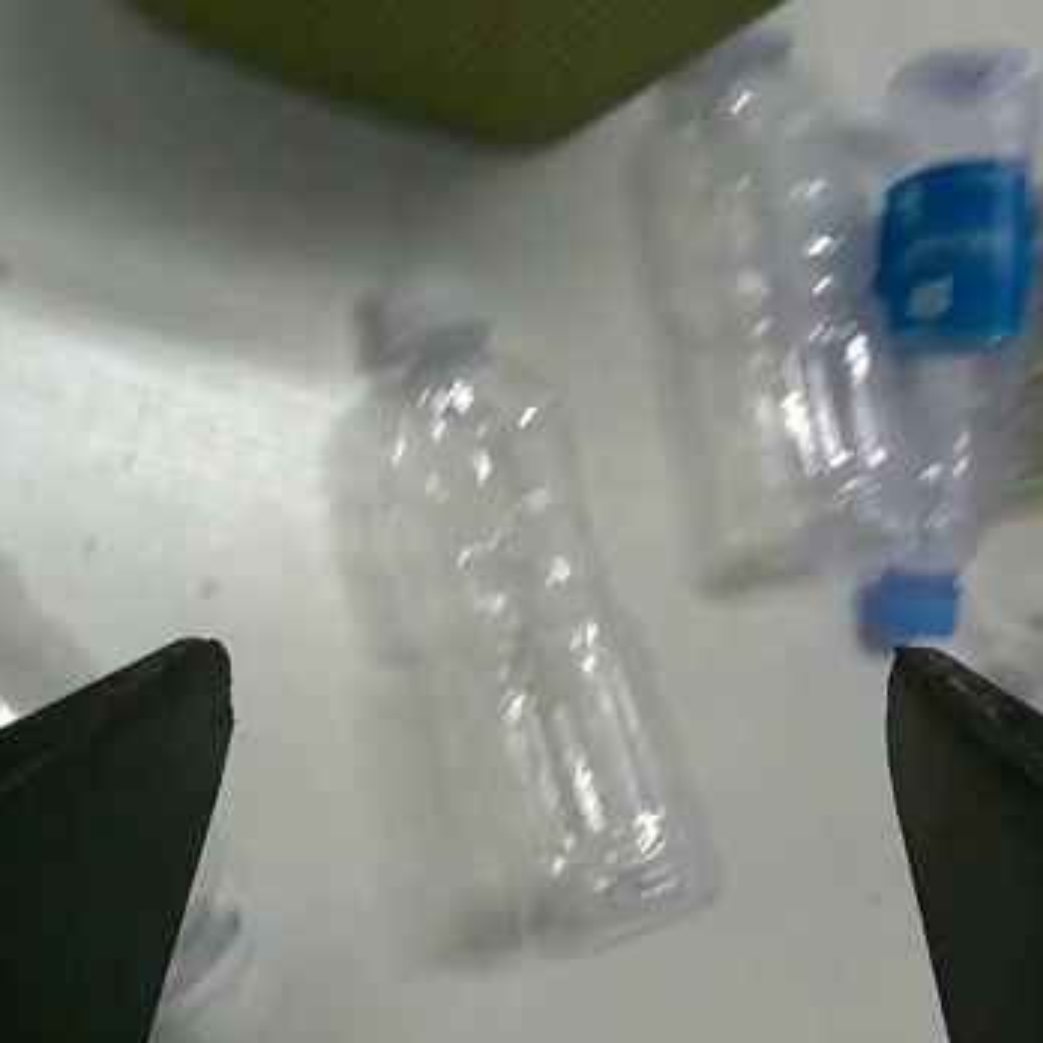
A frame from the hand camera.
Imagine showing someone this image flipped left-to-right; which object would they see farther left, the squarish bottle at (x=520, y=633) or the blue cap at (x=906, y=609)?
the blue cap

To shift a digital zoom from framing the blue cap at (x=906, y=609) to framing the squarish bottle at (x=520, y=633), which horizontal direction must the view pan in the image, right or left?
left

